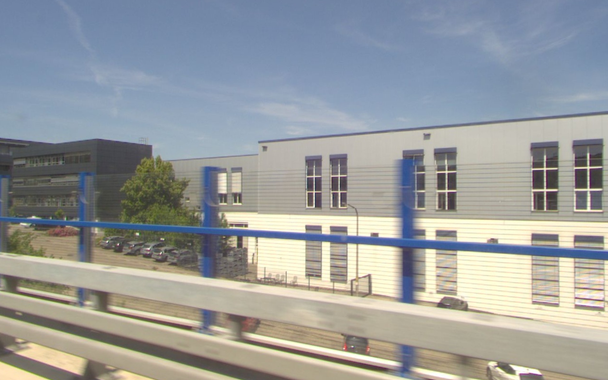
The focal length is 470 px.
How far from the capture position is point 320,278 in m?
48.8

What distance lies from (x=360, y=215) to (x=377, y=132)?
315 inches

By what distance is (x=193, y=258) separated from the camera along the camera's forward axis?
54595mm

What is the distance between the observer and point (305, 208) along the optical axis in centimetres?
4989

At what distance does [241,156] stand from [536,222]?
42254mm

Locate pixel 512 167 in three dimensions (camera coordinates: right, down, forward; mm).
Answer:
(17223, -1780, 38524)

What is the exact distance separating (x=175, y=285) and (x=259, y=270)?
11.9 metres

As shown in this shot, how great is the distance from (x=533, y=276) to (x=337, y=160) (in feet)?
90.2

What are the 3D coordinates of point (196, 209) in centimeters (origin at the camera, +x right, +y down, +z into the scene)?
(-1362, 234, 5973)

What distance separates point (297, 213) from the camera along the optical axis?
50.6 metres

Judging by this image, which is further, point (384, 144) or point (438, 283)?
point (384, 144)

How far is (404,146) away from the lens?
43.9 m

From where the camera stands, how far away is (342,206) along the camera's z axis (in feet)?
157

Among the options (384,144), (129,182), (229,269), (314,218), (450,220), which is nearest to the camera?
(450,220)

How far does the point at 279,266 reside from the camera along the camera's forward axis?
5171cm

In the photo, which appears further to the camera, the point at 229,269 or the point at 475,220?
the point at 229,269

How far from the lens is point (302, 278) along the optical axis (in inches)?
1967

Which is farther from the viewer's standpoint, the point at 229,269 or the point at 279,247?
the point at 229,269

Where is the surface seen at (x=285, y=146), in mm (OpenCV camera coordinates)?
(-2064, -4589, 51718)

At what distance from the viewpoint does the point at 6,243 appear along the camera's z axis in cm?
665

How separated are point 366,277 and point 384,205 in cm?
702

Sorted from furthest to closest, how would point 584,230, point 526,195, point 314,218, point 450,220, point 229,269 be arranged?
point 229,269
point 314,218
point 450,220
point 526,195
point 584,230

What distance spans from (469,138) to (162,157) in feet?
151
